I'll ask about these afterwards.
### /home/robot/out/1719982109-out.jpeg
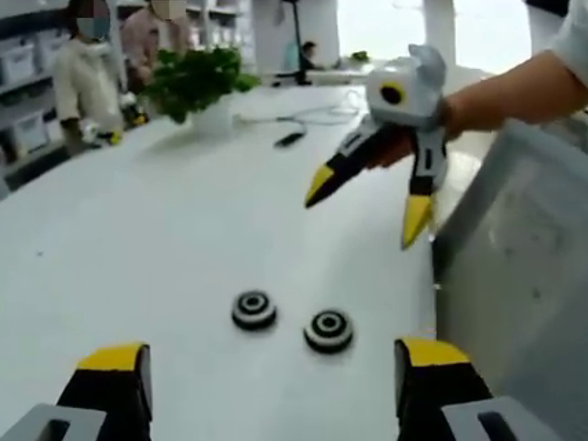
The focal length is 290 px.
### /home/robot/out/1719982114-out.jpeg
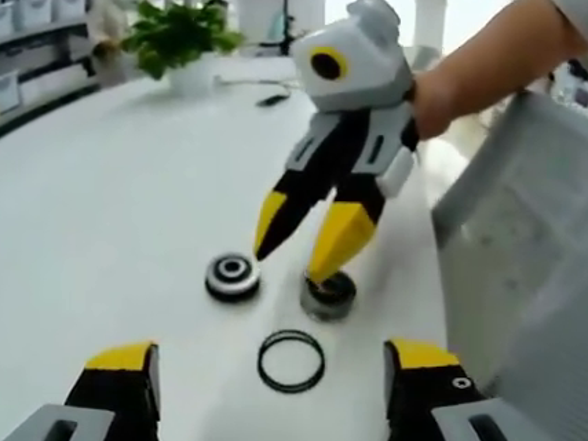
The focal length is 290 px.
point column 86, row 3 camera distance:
141 centimeters.
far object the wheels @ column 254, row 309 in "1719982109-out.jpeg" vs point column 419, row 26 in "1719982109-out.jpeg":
Point column 419, row 26 in "1719982109-out.jpeg".
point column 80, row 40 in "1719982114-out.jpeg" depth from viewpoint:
173 centimeters.
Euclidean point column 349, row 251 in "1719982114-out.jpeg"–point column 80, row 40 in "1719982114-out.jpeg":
297 centimeters.
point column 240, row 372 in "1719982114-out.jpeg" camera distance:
17 centimeters.
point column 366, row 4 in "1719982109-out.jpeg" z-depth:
388 centimeters.
